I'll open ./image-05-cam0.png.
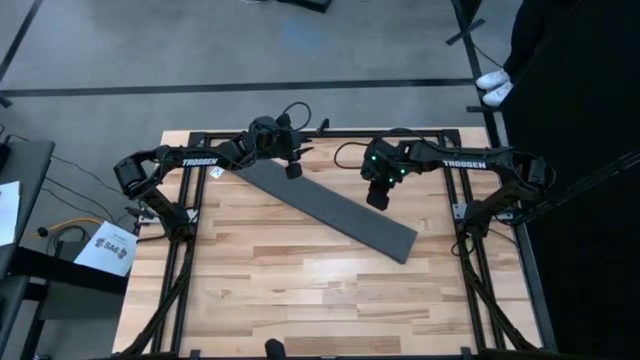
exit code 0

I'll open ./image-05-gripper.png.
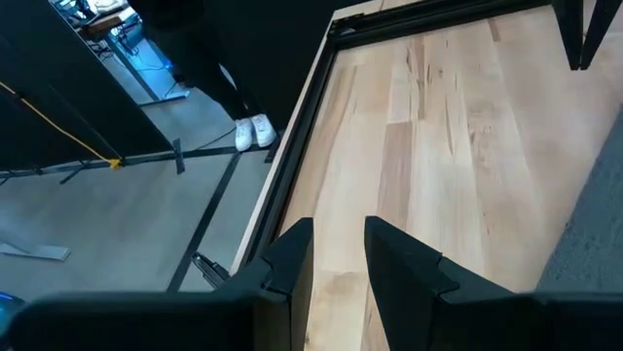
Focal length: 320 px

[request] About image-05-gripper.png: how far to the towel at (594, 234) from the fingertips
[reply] approximately 22.5 centimetres
